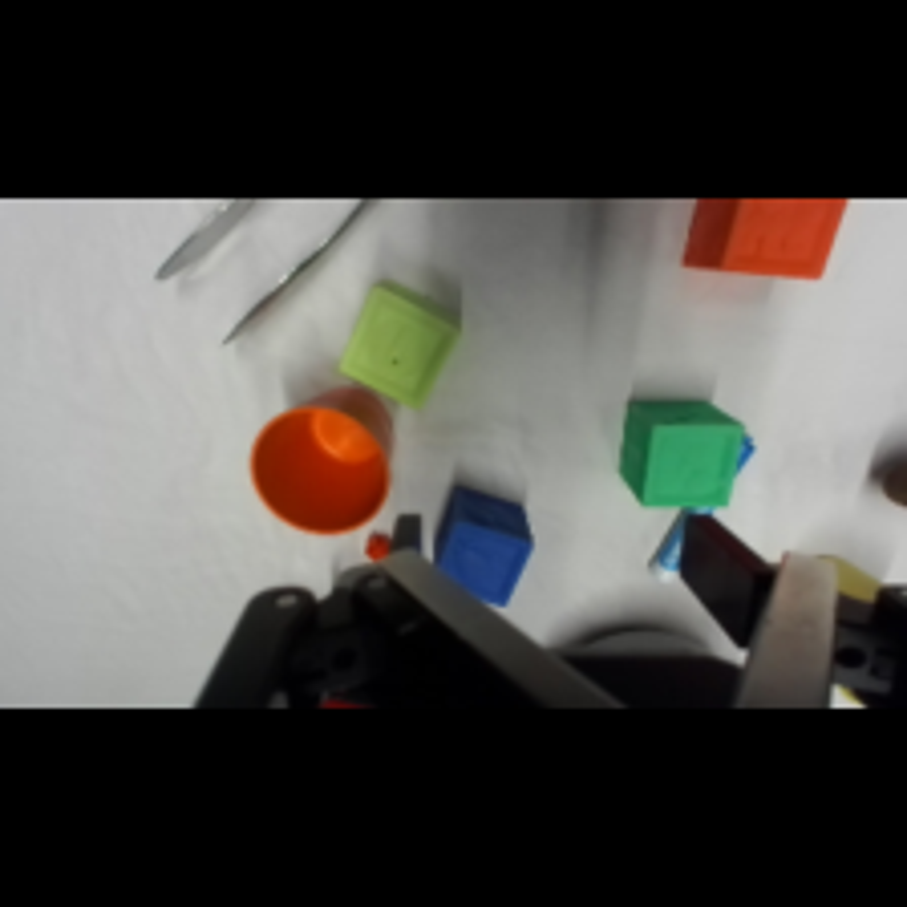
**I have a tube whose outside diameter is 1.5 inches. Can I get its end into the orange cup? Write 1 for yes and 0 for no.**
1

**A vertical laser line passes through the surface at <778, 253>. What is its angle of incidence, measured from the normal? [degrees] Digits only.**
0

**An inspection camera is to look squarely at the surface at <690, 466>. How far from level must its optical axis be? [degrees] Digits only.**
90

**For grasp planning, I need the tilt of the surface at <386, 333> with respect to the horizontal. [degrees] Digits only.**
6

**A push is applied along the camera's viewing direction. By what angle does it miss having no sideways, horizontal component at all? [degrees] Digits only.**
20

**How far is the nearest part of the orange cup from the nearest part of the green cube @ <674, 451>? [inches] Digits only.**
6.0

